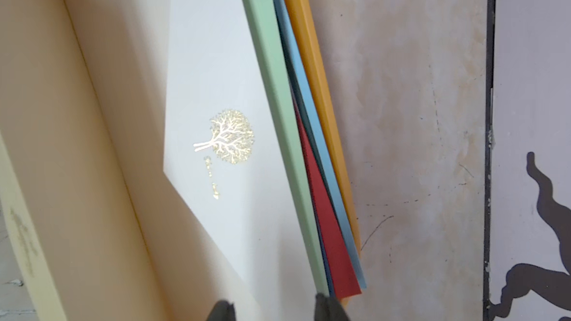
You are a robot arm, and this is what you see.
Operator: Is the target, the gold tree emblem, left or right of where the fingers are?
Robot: left
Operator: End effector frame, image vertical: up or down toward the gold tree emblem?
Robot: up
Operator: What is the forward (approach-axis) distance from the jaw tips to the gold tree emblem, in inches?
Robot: 2.9
